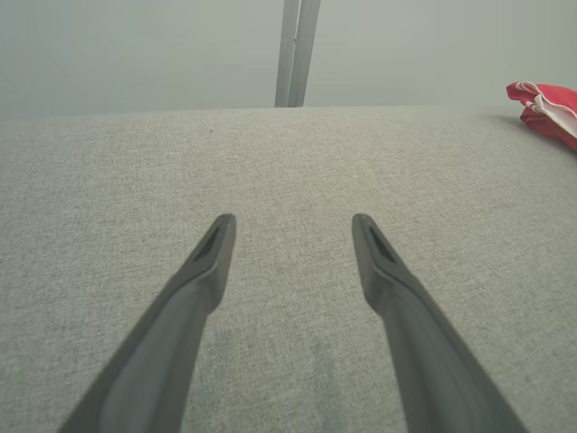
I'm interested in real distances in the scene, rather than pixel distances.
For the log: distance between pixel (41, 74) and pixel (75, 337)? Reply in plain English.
I get 573 mm.

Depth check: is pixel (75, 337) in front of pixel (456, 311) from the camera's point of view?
yep

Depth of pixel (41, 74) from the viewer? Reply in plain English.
Roughly 479 mm.

